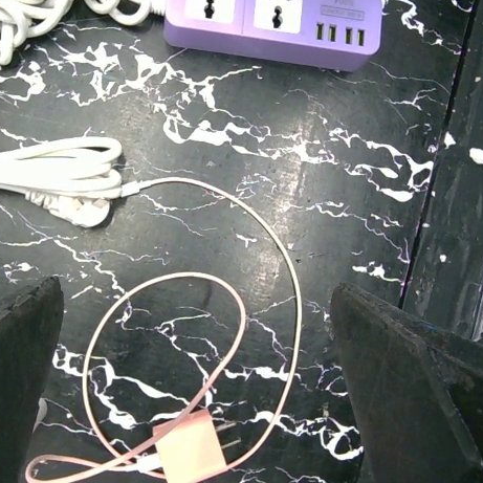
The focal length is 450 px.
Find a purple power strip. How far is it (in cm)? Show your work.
Pixel: (286, 21)
Opposite edges: (166, 2), (381, 34)
Size in pixels = sqrt((381 - 166)^2 + (34 - 2)^2) = 217 px
True size ≈ 15.8 cm
Distance = focal length * true size / size in pixels = 450 * 15.8 / 217 = 32.8 cm
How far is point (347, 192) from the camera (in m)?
0.355
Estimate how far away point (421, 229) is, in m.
0.363
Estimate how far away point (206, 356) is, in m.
0.337
